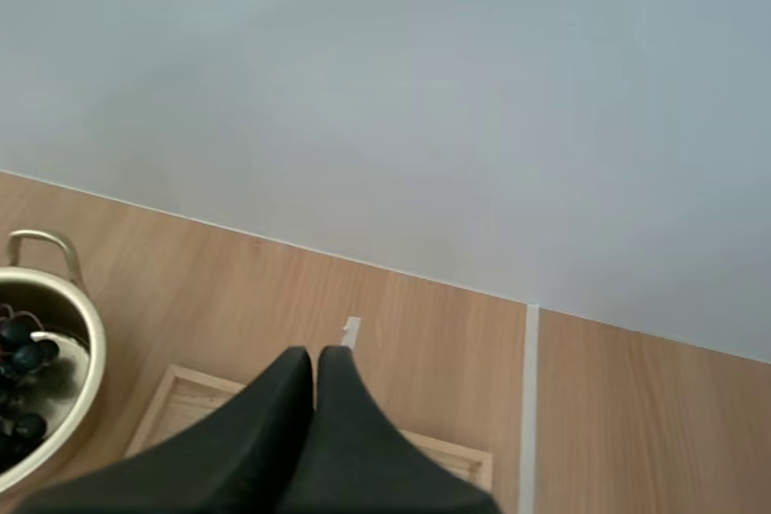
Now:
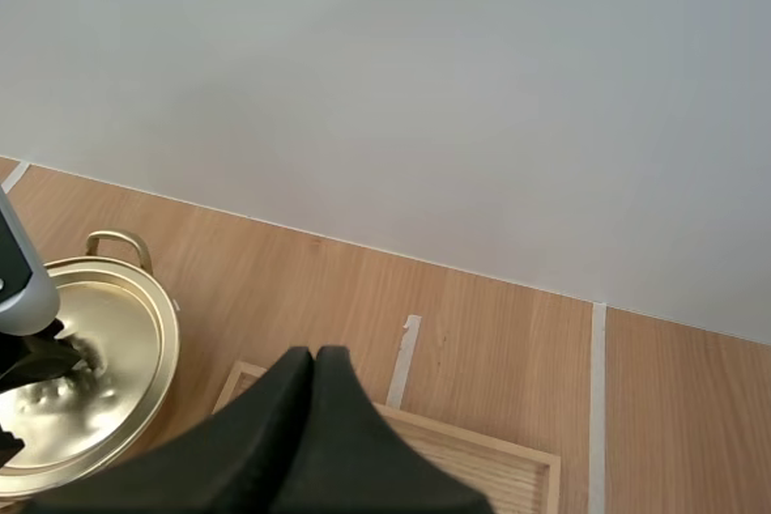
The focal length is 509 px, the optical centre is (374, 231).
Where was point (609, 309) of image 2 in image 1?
[542, 310]
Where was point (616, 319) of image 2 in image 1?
[548, 320]
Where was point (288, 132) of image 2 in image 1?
[226, 132]
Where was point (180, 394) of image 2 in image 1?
[110, 400]
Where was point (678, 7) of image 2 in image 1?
[598, 24]
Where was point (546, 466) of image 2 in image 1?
[479, 463]
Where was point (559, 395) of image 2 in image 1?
[494, 394]
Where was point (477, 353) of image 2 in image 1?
[415, 354]
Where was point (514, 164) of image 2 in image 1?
[450, 169]
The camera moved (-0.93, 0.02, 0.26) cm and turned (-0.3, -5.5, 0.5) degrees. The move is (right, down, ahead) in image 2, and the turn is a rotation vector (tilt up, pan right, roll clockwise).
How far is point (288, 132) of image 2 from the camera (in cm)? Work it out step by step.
Same point in image 1: (226, 132)
Lens distortion: small
Without the rotation = (226, 132) rotated by (0.3, 5.5, -0.5) degrees = (277, 133)
Parallax in x = 277 - 288 = -11 px
Pixels from centre = 277 - 374 = -97 px
Depth = (focal length * move right - pixels from centre * move ahead) / parallax = (509 * (-0.93) - (-97) * 0.26) / (-11) = (-473.37 - (-25.22)) / (-11) = -448.15 / (-11) = 40.7 cm
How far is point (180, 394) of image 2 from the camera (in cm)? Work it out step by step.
Same point in image 1: (110, 400)
Lens distortion: small
Without the rotation = (110, 400) rotated by (0.3, 5.5, -0.5) degrees = (171, 392)
Parallax in x = 171 - 180 = -9 px, too small to triangulate
Depth by eye ~ 41.5 cm
